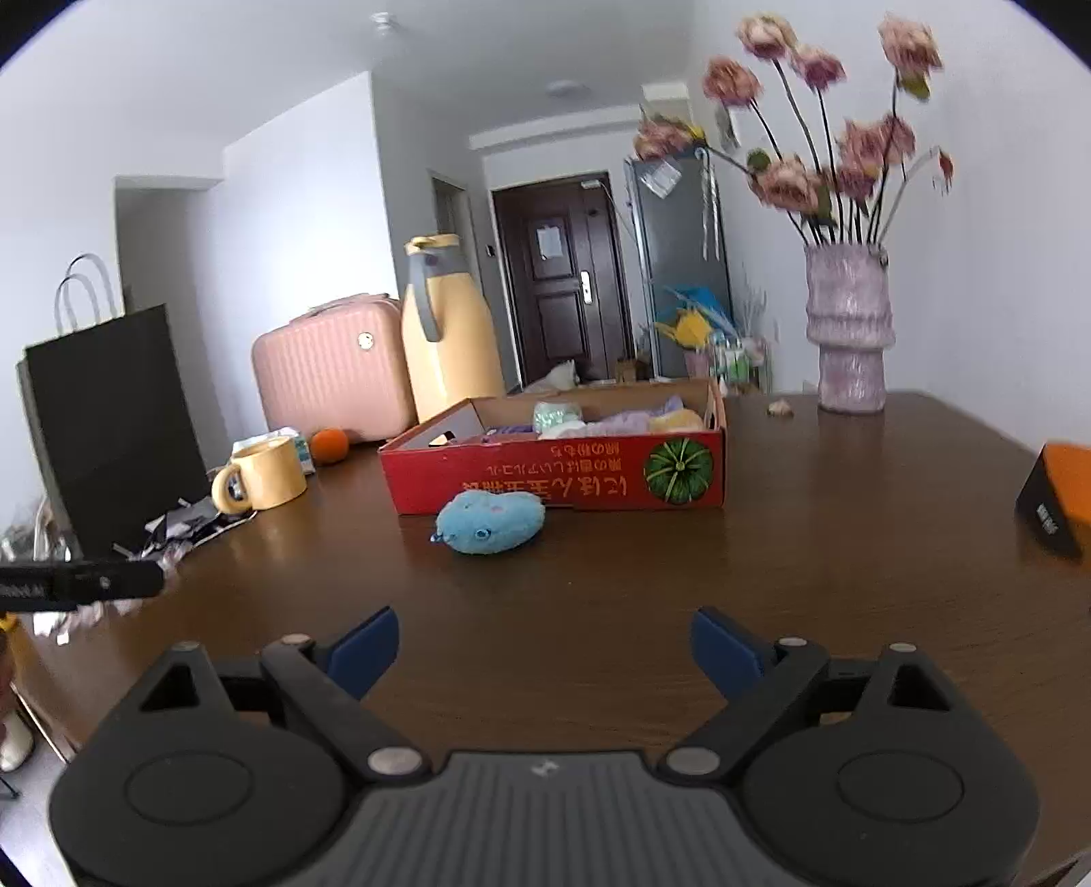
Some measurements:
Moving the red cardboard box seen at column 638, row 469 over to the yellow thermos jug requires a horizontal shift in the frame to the left.
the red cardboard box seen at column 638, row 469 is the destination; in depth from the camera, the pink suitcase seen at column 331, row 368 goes closer
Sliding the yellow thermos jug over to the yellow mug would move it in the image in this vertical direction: down.
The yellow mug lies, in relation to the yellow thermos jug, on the left side of it in the image.
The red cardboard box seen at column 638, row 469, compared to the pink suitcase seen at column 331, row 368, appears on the right side in the image.
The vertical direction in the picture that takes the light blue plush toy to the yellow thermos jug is up.
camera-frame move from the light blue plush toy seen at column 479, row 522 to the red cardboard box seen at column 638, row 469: 0.13 m right, 0.04 m up and 0.03 m forward
